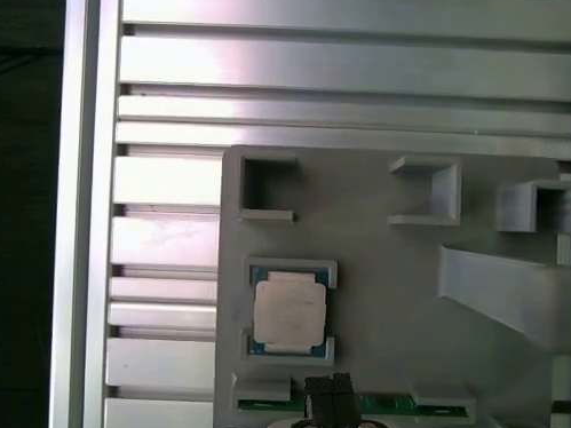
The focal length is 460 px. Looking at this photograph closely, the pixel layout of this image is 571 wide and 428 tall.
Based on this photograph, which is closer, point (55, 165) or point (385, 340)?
point (385, 340)

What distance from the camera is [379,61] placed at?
0.978ft

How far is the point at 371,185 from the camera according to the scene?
0.951ft

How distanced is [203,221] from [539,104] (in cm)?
23.6

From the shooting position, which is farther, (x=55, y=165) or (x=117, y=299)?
(x=55, y=165)

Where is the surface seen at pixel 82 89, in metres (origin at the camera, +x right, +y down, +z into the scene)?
(-0.134, -0.082, 0.305)

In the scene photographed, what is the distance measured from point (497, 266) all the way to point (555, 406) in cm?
16.0

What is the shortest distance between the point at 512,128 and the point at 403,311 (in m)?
0.141

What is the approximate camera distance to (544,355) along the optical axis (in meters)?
0.285

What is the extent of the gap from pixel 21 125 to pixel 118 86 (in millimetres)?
1040

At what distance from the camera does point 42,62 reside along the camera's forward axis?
3.824 feet

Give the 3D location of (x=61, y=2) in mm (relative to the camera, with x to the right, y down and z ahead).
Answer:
(-573, -540, 1176)

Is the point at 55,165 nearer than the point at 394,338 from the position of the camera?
No

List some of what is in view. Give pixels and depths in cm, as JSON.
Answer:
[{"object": "thin green circuit strip", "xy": [396, 405], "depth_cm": 27.2}]

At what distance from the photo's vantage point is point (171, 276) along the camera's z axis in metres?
0.302

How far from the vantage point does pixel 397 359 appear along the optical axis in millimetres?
287

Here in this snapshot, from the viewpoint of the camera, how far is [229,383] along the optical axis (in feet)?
0.950

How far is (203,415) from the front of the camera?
296 millimetres
